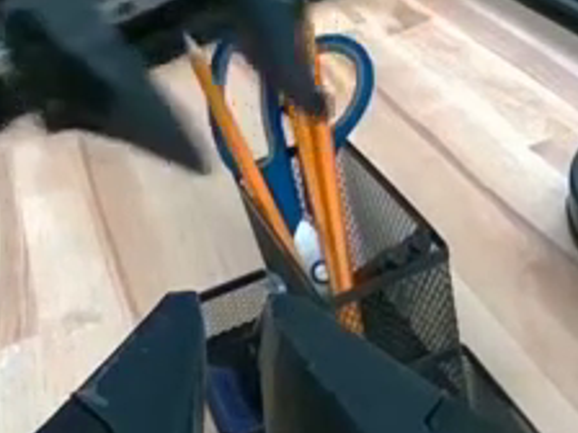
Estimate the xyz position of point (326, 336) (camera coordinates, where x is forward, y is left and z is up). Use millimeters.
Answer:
(93, -4, -13)

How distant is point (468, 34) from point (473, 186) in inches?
7.14

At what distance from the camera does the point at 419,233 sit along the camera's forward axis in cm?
32.0

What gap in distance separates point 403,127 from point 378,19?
0.537 ft

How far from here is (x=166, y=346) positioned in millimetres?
87

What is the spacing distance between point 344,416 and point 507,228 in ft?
1.344

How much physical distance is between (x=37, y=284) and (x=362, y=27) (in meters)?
0.338

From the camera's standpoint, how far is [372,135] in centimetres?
56.6

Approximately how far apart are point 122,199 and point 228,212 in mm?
83

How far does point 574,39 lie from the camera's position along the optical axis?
60.2cm

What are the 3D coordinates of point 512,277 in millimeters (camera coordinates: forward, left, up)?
(442, -110, -30)

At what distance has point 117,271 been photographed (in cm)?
50.6

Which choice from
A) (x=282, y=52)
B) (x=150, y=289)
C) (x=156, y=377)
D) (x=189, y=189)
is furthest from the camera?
(x=189, y=189)

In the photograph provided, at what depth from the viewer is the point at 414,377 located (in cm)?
8.4

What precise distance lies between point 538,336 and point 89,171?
1.106 ft

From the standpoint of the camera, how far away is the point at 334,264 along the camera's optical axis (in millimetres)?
350

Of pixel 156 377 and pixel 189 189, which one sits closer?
pixel 156 377

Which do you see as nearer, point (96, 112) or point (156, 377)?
point (156, 377)

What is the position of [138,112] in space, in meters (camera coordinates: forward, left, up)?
(0.247, 0.045, 0.031)

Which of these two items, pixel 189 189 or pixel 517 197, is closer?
pixel 517 197

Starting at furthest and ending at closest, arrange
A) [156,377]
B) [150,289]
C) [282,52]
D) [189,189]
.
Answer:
1. [189,189]
2. [150,289]
3. [282,52]
4. [156,377]

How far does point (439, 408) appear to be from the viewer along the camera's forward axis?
77 millimetres

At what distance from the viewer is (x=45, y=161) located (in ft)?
2.056
